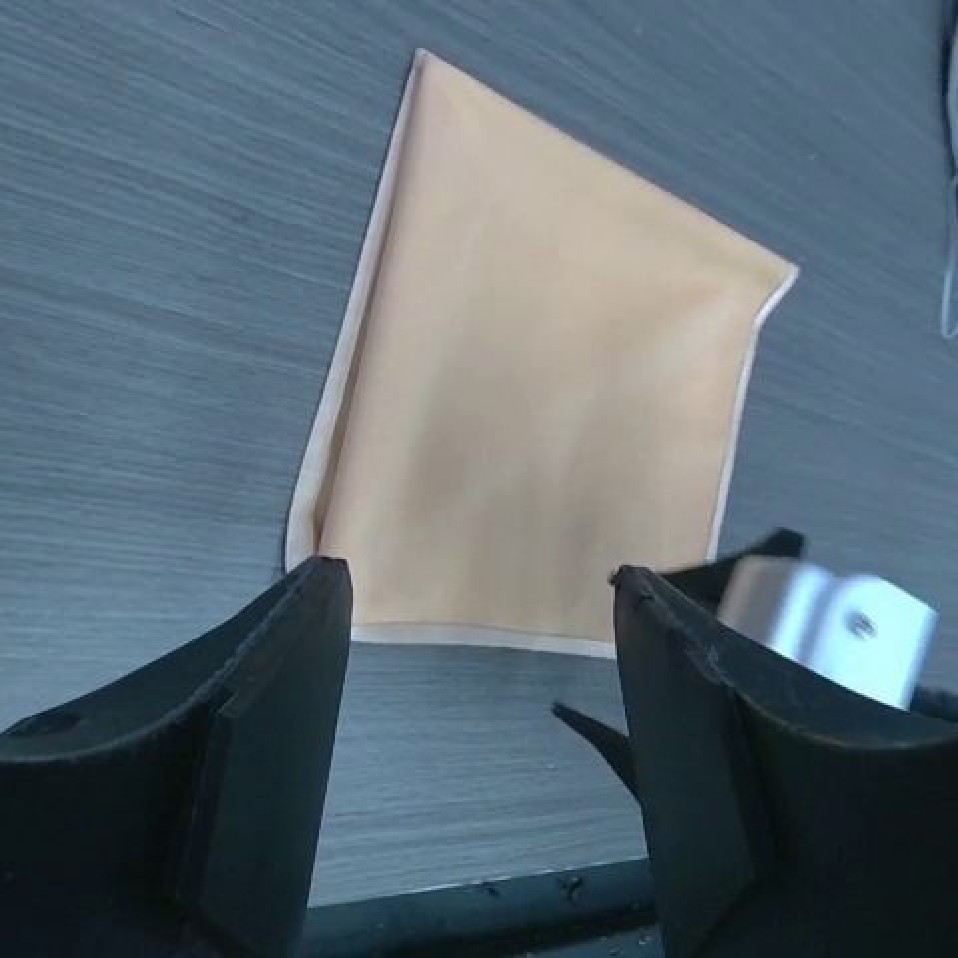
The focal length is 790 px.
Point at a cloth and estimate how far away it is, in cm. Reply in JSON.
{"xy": [527, 424], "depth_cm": 37.8}
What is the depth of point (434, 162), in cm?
33.7
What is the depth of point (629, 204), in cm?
40.3
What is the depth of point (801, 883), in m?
0.064
